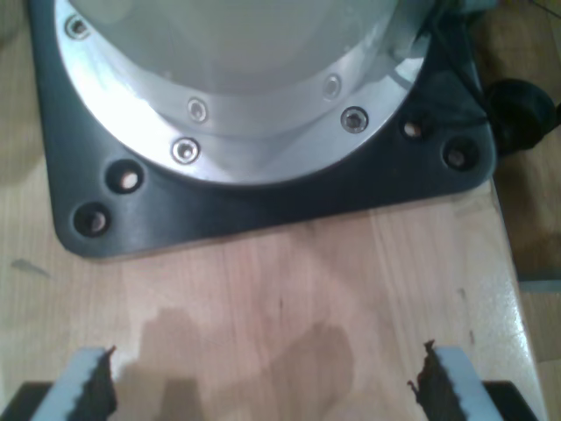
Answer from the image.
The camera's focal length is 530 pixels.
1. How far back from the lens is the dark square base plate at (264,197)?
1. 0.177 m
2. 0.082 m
1
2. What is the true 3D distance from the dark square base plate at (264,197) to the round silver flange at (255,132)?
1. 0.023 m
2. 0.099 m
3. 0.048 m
1
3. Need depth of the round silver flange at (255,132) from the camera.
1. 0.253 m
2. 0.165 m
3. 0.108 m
2
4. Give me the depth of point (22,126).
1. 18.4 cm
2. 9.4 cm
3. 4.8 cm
1
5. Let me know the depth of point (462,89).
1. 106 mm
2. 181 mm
2
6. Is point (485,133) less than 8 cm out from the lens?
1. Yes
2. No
2
